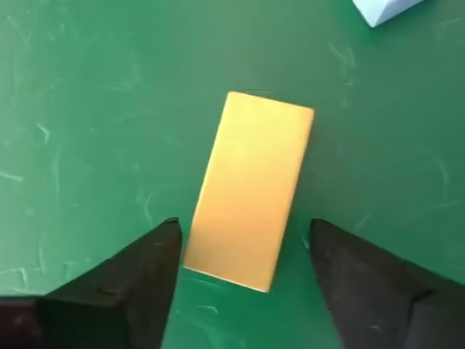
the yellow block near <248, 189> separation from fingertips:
2.4 cm
